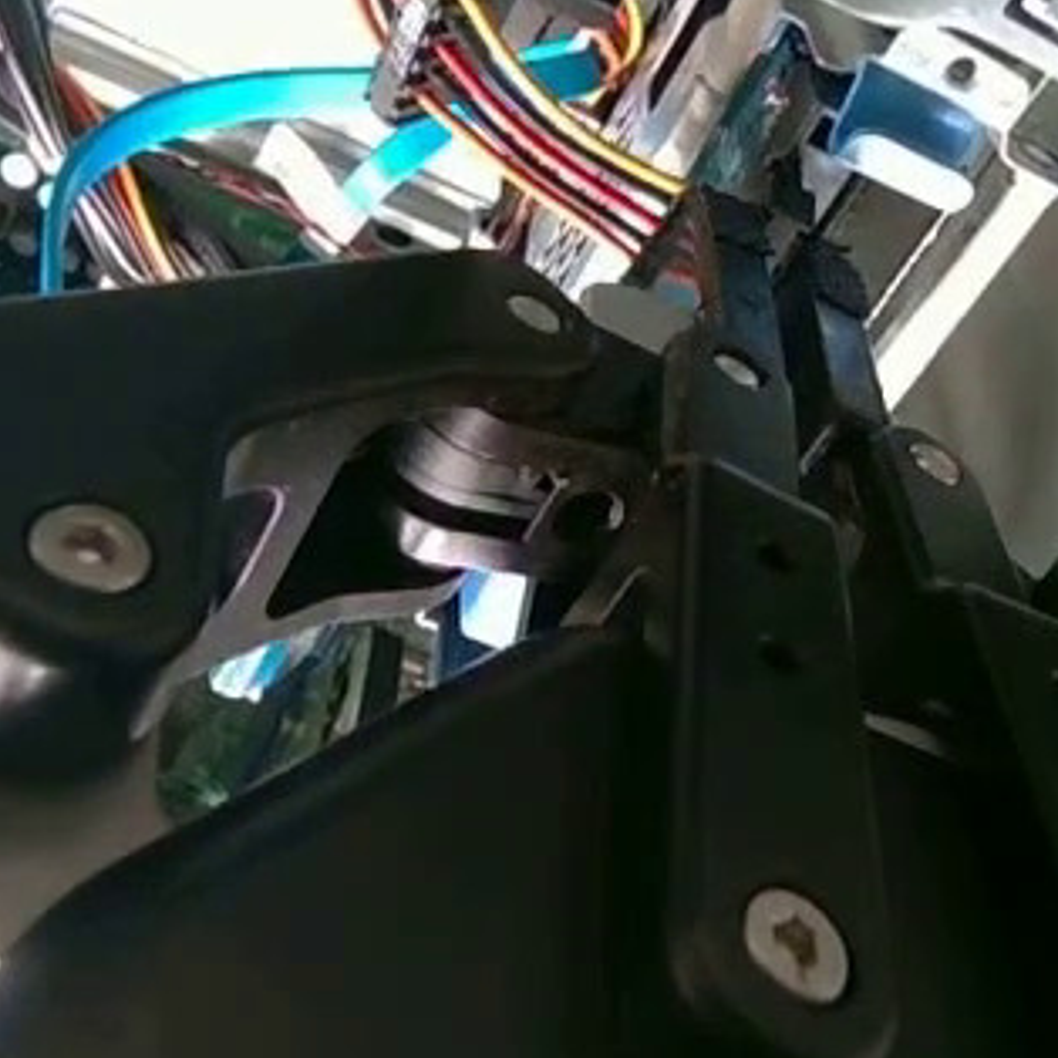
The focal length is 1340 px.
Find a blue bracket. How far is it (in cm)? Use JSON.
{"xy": [887, 122], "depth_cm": 14.9}
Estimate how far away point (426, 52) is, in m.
0.149
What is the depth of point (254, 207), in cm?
26.9
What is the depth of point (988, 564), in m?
0.114
